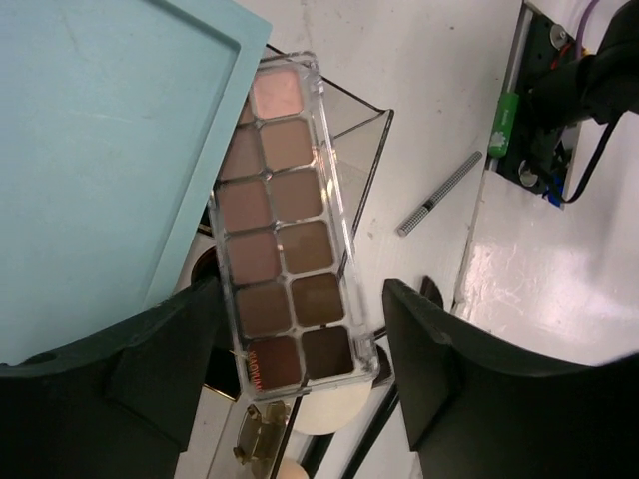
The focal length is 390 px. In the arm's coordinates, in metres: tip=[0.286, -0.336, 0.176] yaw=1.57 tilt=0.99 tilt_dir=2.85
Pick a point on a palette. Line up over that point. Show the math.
Palette: at (303, 338)
Spot straight below the gripper: (306, 287)
Offset right in the image ≈ -0.001 m
Offset up in the image ≈ -0.020 m
Image right, in the arm's axes = (cos(yaw), sin(yaw)) = (cos(1.57), sin(1.57)) = (0.001, 1.000)
Image up, in the arm's axes = (-sin(yaw), cos(yaw)) = (-1.000, 0.001)
Move = offset right · image right + offset up · image up = -0.001 · (0.001, 1.000) + (-0.020) · (-1.000, 0.001) = (0.020, -0.001) m
New position = tip + move = (0.286, -0.336) + (0.020, -0.001) = (0.306, -0.337) m
Distance to move = √(0.020² + (-0.001)²) = 0.02002 m
Lined up to begin with (within 0.02 m)? 0.02002 ≥ 0.02, so no
